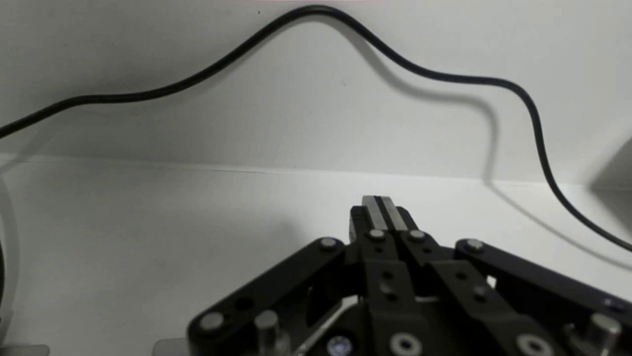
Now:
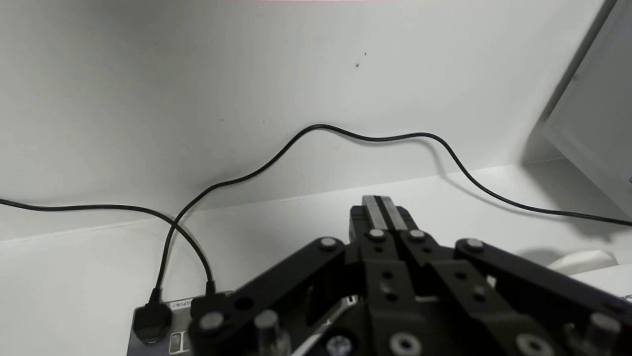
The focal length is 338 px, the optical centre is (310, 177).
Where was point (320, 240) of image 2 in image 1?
on the gripper
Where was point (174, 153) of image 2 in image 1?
out of view
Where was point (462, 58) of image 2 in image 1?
out of view
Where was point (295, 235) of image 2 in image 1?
[232, 233]
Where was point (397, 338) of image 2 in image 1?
on the gripper
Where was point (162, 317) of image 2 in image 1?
out of view
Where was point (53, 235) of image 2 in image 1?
out of view
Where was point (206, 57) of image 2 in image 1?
out of view
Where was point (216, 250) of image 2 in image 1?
[47, 239]
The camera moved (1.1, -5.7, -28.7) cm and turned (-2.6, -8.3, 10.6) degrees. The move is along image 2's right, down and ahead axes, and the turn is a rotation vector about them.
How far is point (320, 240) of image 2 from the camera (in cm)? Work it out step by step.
Match in image 1: it moves with the camera, so can't triangulate
Depth ≈ 11.9 cm
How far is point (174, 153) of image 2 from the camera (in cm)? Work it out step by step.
Match in image 1: out of view, so can't triangulate
Depth ≈ 51.5 cm
